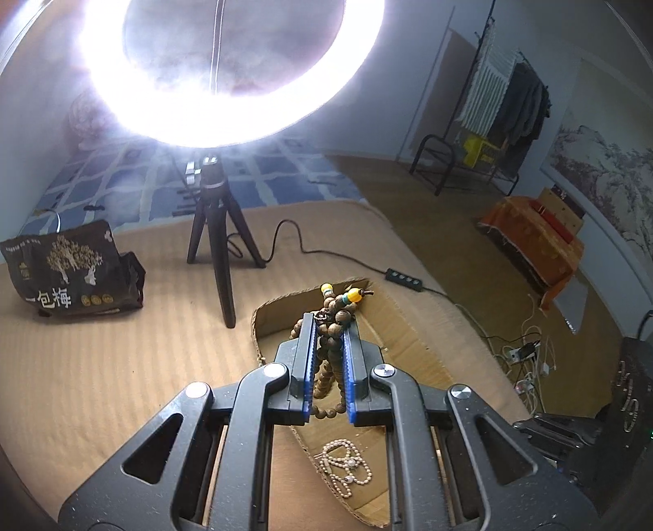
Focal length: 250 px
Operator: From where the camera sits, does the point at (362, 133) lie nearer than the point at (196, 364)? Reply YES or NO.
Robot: NO
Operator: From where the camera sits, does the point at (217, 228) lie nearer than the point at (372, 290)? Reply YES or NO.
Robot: YES
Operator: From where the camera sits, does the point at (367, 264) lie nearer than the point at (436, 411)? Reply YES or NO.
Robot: NO
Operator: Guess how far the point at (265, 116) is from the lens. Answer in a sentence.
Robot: The camera sees the point at (265, 116) at a depth of 0.186 m.
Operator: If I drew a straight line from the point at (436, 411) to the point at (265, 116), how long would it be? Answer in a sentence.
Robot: The point at (436, 411) and the point at (265, 116) are 0.226 m apart.
